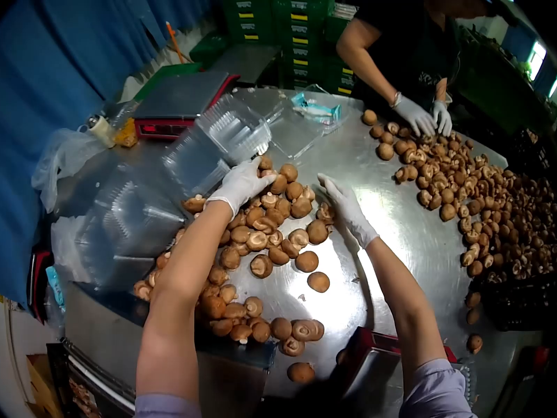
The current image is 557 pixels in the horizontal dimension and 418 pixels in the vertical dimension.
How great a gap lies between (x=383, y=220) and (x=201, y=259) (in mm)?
439

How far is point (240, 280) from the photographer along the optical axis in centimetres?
46.0

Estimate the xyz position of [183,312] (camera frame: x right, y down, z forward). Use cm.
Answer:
(-11.3, 12.5, 21.7)

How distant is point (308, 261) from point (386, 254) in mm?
165

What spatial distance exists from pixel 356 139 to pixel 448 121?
38.9 cm

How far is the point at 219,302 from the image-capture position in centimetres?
38.0

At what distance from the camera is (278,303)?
44.4 centimetres

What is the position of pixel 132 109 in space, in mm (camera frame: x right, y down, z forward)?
(-512, -362, 570)

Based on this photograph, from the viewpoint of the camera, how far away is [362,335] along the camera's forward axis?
1.237 ft

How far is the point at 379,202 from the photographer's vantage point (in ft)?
1.687

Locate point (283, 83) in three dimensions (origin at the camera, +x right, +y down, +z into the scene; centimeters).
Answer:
(5.2, -100.5, 151.2)

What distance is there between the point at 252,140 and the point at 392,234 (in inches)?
16.35

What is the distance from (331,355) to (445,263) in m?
0.387

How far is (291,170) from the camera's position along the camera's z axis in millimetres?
525

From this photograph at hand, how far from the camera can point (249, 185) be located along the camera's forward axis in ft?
1.291

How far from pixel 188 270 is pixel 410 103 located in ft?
2.313

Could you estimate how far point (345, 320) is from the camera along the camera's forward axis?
425 millimetres

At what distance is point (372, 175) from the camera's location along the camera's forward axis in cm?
54.9
